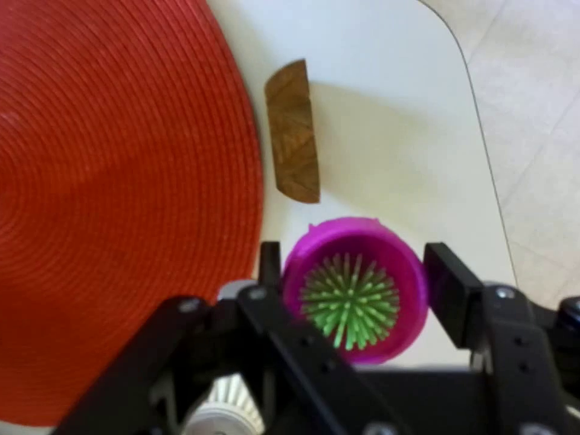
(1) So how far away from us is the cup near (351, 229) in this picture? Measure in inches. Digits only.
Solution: 6.5
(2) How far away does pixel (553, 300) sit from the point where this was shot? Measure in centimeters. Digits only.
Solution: 107.3
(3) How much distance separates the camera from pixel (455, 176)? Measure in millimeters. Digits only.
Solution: 266
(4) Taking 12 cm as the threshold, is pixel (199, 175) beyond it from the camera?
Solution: yep
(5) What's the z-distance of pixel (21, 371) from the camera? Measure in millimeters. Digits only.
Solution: 317
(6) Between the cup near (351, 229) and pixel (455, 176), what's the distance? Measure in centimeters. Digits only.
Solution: 12.8
